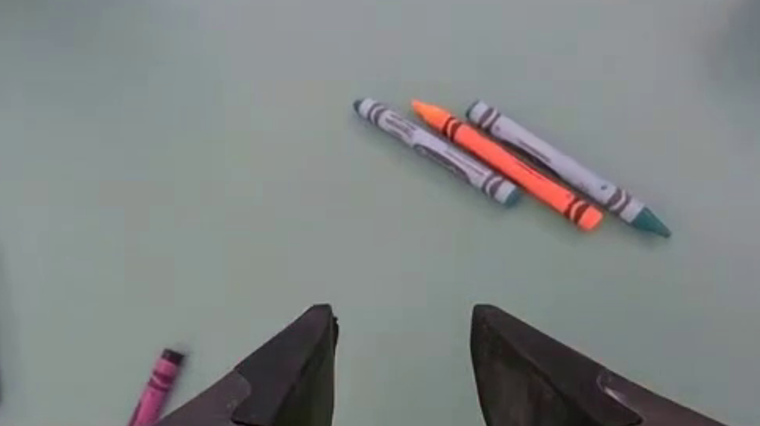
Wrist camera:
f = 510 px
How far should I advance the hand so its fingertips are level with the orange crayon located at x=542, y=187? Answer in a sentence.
Measured along the approach axis, the fingertips are short of the orange crayon located at x=542, y=187 by 11.4 centimeters.

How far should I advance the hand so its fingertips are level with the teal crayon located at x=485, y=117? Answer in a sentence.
Measured along the approach axis, the fingertips are short of the teal crayon located at x=485, y=117 by 13.7 centimeters.

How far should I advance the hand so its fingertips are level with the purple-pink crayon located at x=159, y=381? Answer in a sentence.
Measured along the approach axis, the fingertips are short of the purple-pink crayon located at x=159, y=381 by 8.7 centimeters.

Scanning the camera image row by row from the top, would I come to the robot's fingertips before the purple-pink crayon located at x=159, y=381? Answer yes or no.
Yes.

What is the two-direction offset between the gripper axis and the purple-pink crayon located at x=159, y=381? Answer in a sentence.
The in-plane displacement from the gripper axis to the purple-pink crayon located at x=159, y=381 amounts to 9.4 centimeters to the left and 7.4 centimeters down.

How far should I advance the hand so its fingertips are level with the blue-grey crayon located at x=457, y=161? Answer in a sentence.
Measured along the approach axis, the fingertips are short of the blue-grey crayon located at x=457, y=161 by 12.8 centimeters.

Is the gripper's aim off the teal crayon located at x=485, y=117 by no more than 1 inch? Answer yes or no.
no

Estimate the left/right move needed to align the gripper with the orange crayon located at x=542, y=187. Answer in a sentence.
Measured left/right from the fingertips, the orange crayon located at x=542, y=187 sits 6.8 centimeters to the right.

